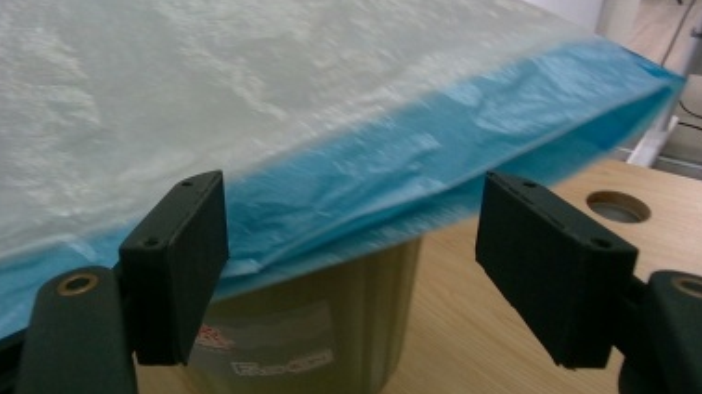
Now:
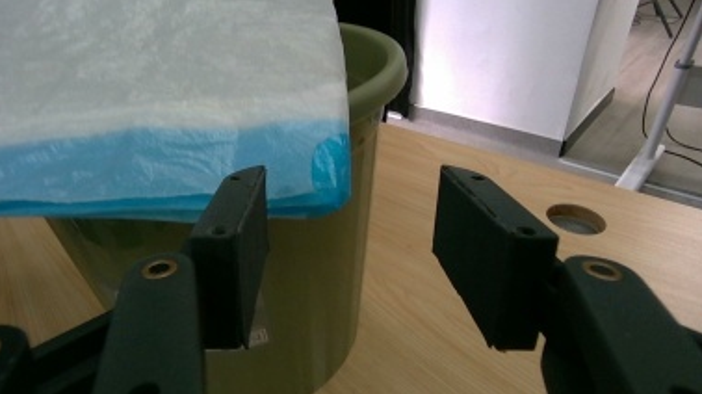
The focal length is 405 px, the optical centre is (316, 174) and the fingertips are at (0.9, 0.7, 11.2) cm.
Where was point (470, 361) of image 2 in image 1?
[527, 363]
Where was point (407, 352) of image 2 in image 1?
[460, 355]
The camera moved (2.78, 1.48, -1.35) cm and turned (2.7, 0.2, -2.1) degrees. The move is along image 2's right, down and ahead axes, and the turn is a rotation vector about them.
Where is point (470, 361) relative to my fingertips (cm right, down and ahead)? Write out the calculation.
In image 1: (527, 363)
Lens distortion: small
Corrected for the turn = (527, 363) rotated by (-2.7, -0.2, 2.1) degrees = (523, 394)
Disparity in x = 523 − 470 = 53 px
Pixels from centre = 523 − 316 = 207 px
Depth = (focal length × move right − pixels from centre × move ahead) / disparity = (405 × 2.78 − 207 × (-1.35)) / 53 = (1125.9 − (-279.45)) / 53 = 1405.35 / 53 = 26.5 cm
Right of the camera = (x − centre x) × depth / focal length = (470 − 316) × 26.5 / 405 = 10.1 cm
Down from the camera = (y − centre y) × depth / focal length = (361 − 174) × 26.5 / 405 = 12.2 cm
Offset = (right, down, depth) − fingertips = (10.1, 12.2, 26.5) − (0.9, 0.7, 11.2) = (9.2, 11.5, 15.3) cm
Is that point where the fingertips would close? no
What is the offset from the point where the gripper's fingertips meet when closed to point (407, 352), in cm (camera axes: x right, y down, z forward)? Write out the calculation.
In image 1: (460, 355)
Lens distortion: small
Corrected for the turn = (460, 355) rotated by (-2.7, -0.2, 2.1) degrees = (454, 383)
Disparity in x = 454 − 407 = 47 px
Pixels from centre = 454 − 316 = 138 px
Depth = (focal length × move right − pixels from centre × move ahead) / disparity = (405 × 2.78 − 138 × (-1.35)) / 47 = (1125.9 − (-186.3)) / 47 = 1312.2 / 47 = 27.9 cm
Right of the camera = (x − centre x) × depth / focal length = (407 − 316) × 27.9 / 405 = 6.3 cm
Down from the camera = (y − centre y) × depth / focal length = (352 − 174) × 27.9 / 405 = 12.3 cm
Offset = (right, down, depth) − fingertips = (6.3, 12.3, 27.9) − (0.9, 0.7, 11.2) = (5.4, 11.6, 16.7) cm
Is that point where the fingertips would close? no
